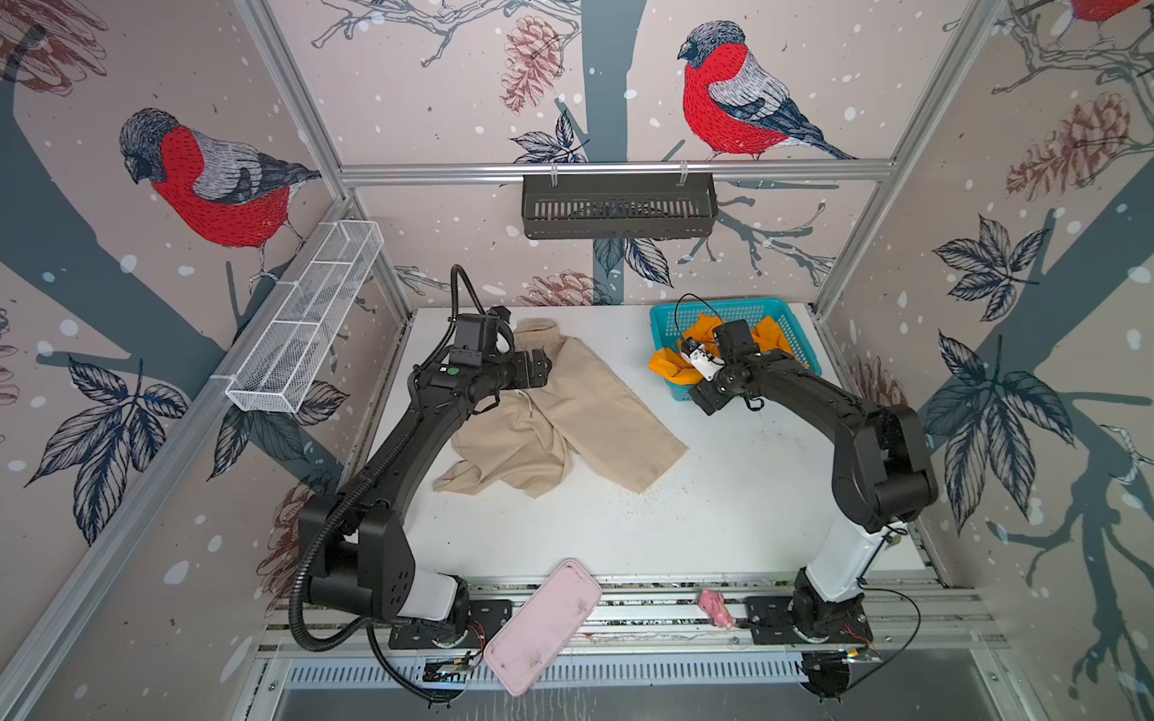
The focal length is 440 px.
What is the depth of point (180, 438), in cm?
57.5
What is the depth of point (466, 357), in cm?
64.7
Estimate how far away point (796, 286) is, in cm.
122.4
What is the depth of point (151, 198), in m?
0.575
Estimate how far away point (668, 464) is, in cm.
93.1
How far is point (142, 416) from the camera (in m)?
0.556
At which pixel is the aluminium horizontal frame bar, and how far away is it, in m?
(625, 172), 0.955 m
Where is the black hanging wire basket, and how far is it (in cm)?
(552, 210), 95.1 cm
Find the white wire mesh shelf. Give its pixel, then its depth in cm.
(274, 374), 70.6 cm
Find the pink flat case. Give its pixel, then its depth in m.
(526, 649), 0.694 m
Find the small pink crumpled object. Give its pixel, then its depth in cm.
(713, 603), 73.3 cm
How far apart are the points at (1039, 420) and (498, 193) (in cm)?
105.4
